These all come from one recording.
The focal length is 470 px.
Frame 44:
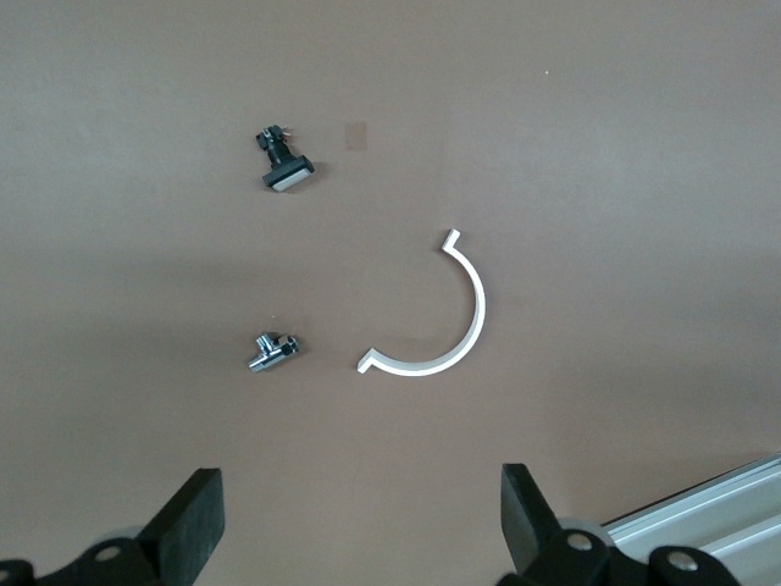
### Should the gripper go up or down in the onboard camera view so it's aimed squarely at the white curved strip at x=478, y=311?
Up.

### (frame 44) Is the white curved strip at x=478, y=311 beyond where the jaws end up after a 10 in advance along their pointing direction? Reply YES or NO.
YES.

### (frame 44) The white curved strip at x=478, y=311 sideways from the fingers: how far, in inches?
Right 4.1 in.

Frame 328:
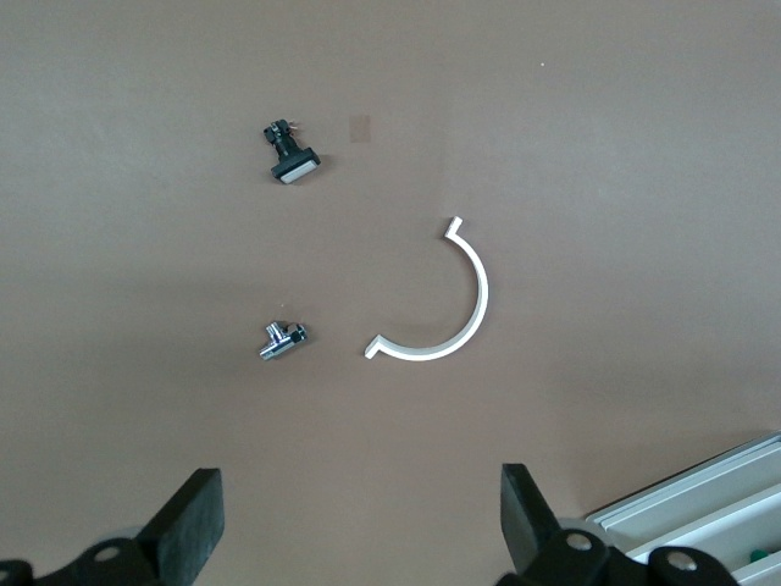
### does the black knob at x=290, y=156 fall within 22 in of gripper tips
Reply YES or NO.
YES.

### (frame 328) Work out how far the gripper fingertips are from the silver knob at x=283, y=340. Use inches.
About 16.1 in.

